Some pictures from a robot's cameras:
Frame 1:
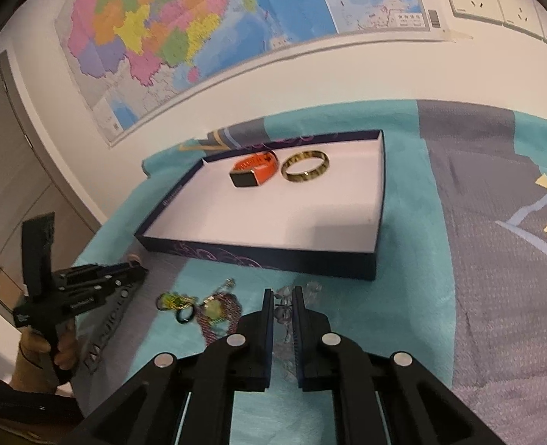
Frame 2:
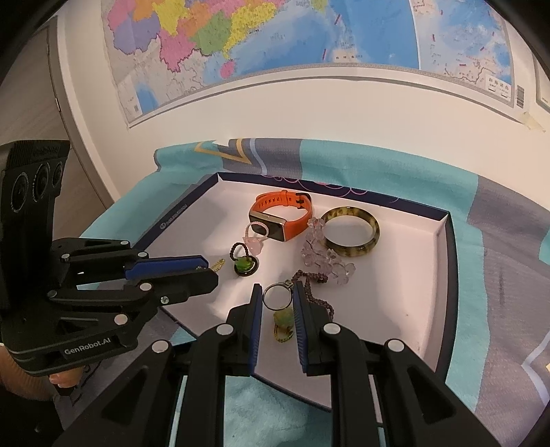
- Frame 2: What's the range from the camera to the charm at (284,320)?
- That's 14.2 centimeters.
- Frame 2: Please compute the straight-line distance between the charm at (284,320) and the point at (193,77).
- Straight line: 41.9 centimeters.
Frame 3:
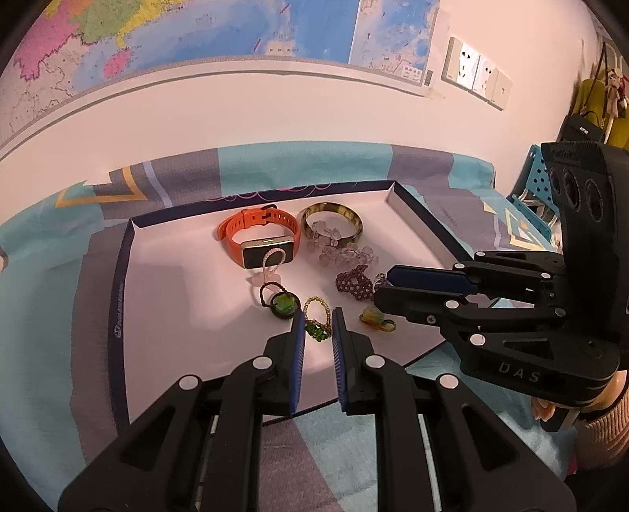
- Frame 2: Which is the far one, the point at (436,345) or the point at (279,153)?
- The point at (279,153) lies farther out.
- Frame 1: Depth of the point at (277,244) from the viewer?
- That's 21.0 centimeters.
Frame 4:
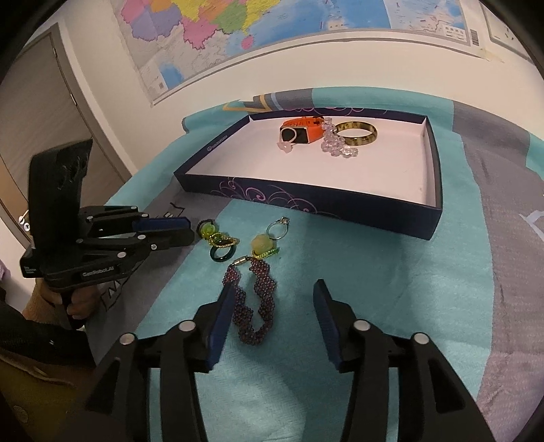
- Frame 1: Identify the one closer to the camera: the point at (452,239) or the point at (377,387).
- The point at (377,387) is closer to the camera.
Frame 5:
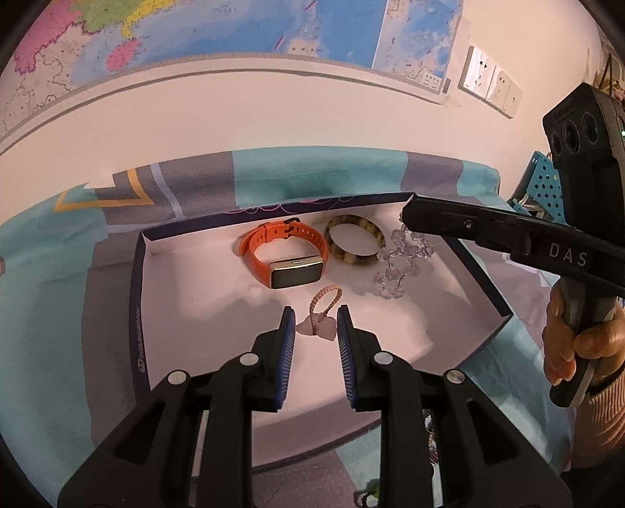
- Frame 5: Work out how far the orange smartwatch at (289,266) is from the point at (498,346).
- It's about 22.0 centimeters.
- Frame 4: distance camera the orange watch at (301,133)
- About 24.3 centimeters from the camera.
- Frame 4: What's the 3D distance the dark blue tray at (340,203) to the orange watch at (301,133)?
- About 14.6 centimeters apart.
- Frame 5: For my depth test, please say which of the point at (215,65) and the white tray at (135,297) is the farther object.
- That would be the point at (215,65).
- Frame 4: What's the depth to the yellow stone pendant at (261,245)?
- It's 15.5 centimeters away.
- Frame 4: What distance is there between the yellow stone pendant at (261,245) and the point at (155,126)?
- About 84.1 centimeters.
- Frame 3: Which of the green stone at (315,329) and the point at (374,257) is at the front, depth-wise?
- I'd say the green stone at (315,329).
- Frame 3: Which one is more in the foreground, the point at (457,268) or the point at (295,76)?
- That would be the point at (457,268).
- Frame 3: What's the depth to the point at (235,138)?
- The depth is 25.6 centimeters.
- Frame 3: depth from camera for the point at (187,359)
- Close to 13.2 centimeters.
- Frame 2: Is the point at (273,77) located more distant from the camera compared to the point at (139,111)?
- no
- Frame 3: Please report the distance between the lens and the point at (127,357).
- About 10.9 centimeters.
